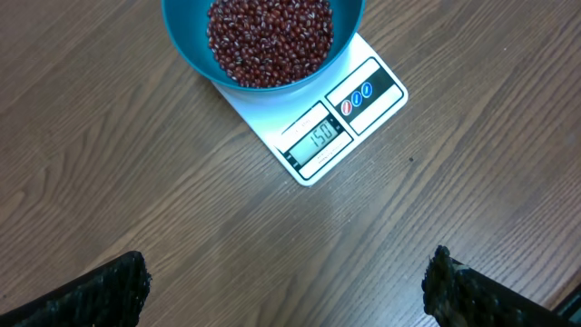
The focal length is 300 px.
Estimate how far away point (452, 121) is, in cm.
32.4
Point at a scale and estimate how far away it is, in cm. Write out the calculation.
Location: (311, 119)
Opposite edges: (260, 138), (369, 45)
Apparent span = sqrt((369 - 260)^2 + (138 - 45)^2) = 143 px
Real span: about 15.2 cm
Distance = focal length * real span / apparent span = 300 * 15.2 / 143 = 31.9 cm
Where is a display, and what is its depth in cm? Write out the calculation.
Location: (321, 135)
Opposite edges: (295, 158), (332, 126)
Apparent span = sqrt((332 - 295)^2 + (158 - 126)^2) = 49 px
Real span: about 5.2 cm
Distance = focal length * real span / apparent span = 300 * 5.2 / 49 = 31.8 cm
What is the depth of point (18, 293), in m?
0.33
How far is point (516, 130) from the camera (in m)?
0.32
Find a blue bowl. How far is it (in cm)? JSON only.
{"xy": [186, 18], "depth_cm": 26.8}
